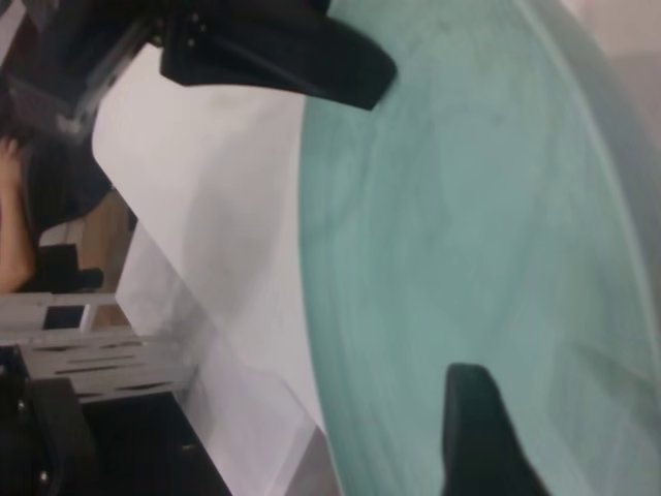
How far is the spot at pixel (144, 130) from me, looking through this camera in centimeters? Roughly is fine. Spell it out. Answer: sixty-four centimetres
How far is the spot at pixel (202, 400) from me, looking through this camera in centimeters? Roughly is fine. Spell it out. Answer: one hundred twenty-seven centimetres
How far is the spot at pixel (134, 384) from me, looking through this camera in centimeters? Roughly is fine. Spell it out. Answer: one hundred thirty-three centimetres
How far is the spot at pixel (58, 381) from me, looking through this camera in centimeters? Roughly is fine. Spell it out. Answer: fifty-one centimetres
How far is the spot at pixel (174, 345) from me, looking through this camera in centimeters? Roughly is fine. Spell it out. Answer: one hundred thirty-seven centimetres
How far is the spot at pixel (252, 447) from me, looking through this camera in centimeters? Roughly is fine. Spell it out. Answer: one hundred thirteen centimetres
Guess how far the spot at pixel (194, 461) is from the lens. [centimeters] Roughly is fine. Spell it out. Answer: one hundred twenty-six centimetres
